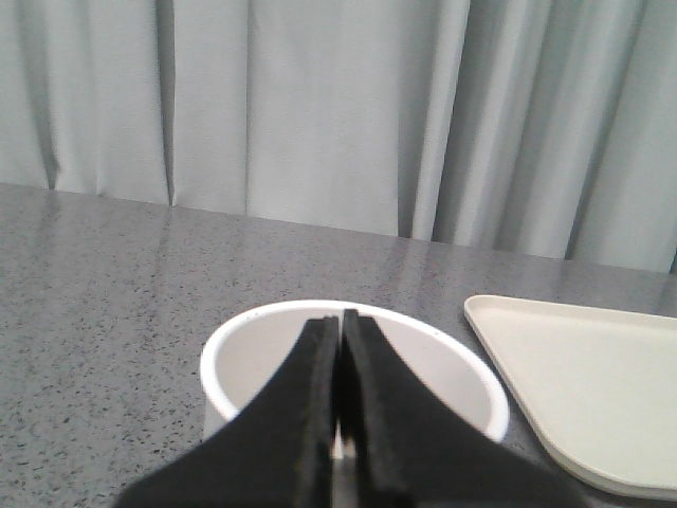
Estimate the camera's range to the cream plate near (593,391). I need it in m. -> 0.344 metres
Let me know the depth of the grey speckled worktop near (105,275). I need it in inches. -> 16.2 inches
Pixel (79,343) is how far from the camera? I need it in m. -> 0.315 metres
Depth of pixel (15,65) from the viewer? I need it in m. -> 0.580 metres
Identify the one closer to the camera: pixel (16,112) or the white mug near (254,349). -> the white mug near (254,349)
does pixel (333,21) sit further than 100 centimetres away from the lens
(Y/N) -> N
